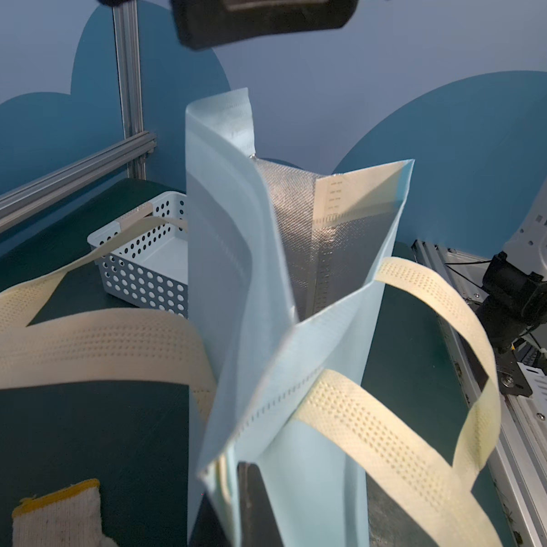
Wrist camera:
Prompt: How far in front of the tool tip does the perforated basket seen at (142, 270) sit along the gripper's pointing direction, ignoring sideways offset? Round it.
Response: 30cm

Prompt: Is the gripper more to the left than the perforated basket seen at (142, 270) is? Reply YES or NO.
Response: NO

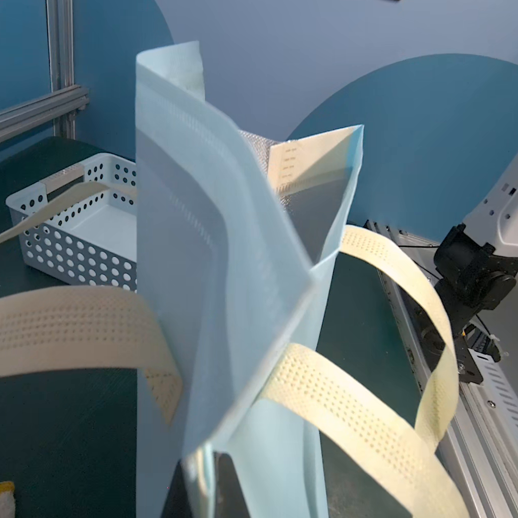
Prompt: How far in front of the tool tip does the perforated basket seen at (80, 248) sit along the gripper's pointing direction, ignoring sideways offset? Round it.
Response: 28cm

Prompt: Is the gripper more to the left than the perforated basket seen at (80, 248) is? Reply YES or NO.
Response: NO

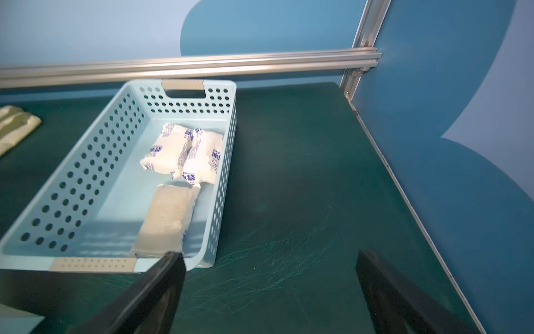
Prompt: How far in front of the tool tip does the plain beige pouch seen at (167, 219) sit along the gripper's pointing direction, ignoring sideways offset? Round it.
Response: 13cm

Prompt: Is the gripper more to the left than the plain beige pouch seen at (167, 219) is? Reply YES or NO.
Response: NO

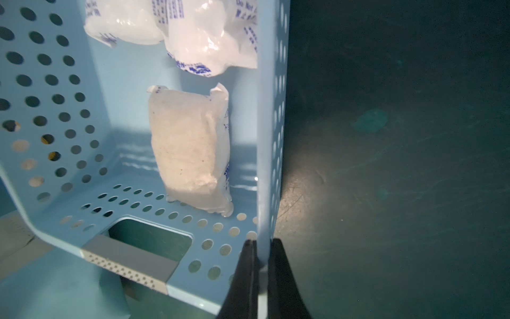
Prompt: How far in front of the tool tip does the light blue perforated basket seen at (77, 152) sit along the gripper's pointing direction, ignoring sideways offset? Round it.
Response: 8cm

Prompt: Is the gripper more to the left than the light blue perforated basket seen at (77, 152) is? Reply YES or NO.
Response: NO

